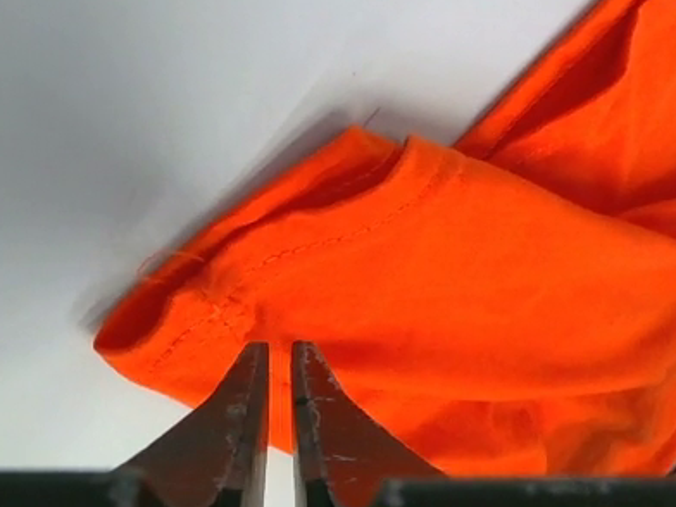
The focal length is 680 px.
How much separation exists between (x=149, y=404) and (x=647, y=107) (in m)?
0.198

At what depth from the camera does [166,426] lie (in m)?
0.093

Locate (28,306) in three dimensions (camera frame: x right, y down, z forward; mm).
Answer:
(-66, 11, 138)

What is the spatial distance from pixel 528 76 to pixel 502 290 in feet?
0.223

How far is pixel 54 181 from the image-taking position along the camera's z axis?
0.127 m

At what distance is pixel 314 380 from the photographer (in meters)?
0.122

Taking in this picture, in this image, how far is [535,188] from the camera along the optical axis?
0.662 ft

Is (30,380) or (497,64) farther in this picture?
(497,64)

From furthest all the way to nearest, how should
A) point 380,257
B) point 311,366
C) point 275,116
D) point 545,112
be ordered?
point 545,112
point 380,257
point 275,116
point 311,366

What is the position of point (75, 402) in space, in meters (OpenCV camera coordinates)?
(-0.065, 0.037, 0.160)

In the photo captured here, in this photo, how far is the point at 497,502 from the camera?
0.039 metres

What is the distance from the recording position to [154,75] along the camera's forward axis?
129mm

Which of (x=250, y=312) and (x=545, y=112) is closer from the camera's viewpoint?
(x=250, y=312)

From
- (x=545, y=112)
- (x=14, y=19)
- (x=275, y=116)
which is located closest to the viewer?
(x=14, y=19)

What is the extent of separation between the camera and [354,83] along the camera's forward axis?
0.163 m

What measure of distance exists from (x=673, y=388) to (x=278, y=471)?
1.107 feet

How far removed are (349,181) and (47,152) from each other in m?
0.070

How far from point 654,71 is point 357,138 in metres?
0.132

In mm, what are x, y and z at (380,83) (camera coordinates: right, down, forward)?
(10, -42, 168)

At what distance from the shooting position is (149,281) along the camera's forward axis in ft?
0.503

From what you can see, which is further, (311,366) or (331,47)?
(331,47)

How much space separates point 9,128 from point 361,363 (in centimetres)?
12.3

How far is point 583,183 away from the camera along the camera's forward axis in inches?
9.83
